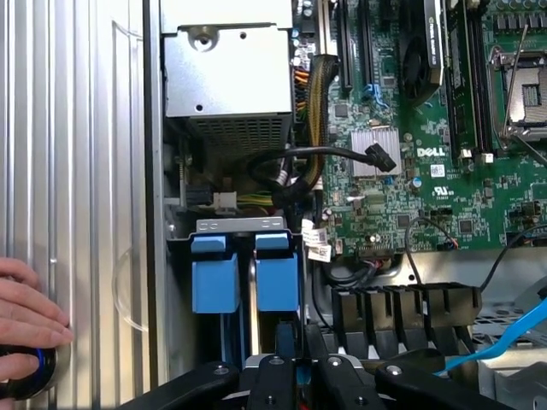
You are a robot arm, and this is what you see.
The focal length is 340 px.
The camera's distance to the surface at 191,73 comes out to 17 centimetres.
As for the surface at 235,297 and the surface at 113,98, the farther away is the surface at 113,98.
The segment joining the surface at 414,90 and the surface at 235,297 has a length of 23 centimetres.
Ranking the surface at 249,197 and the surface at 75,295 by depth, the farther comes out as the surface at 75,295.
From where the picture was taken, the surface at 252,266 is about 18 centimetres away.
From where the picture was taken, the surface at 414,90 is about 28 centimetres away.
In the real scene, the surface at 75,295 and the surface at 113,98 are separated by 20 centimetres, point to point.
